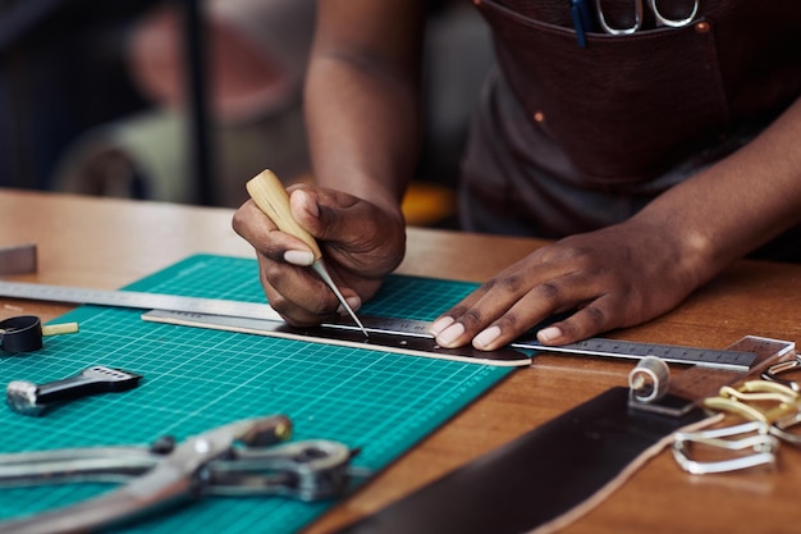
* **point (177, 453) depth value:** 37.2 inches
* **the metal tool near (289, 226) distance from viewpoint:** 45.3 inches
* **straight-line distance point (323, 112) to point (177, 453):** 20.4 inches
